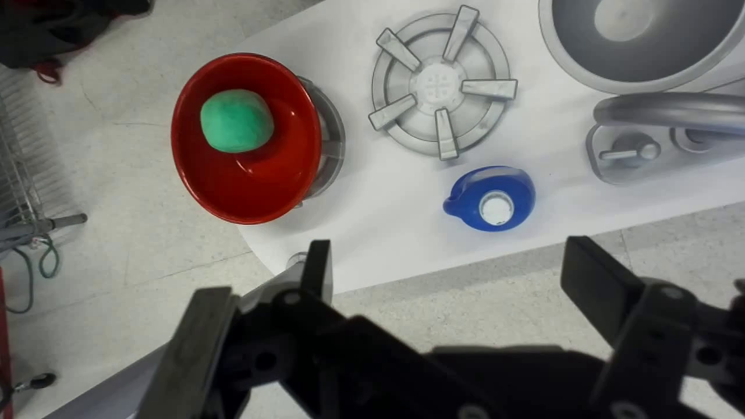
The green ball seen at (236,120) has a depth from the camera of 39.6 centimeters.
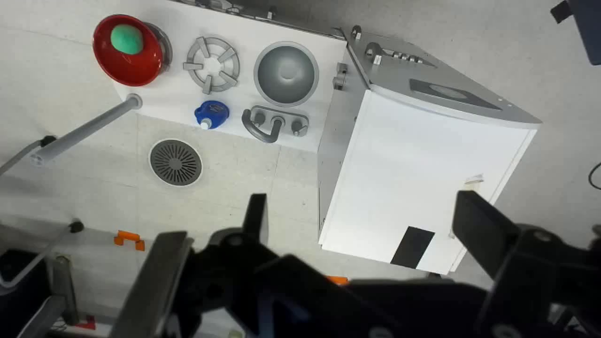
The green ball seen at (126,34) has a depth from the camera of 76.1 centimeters.
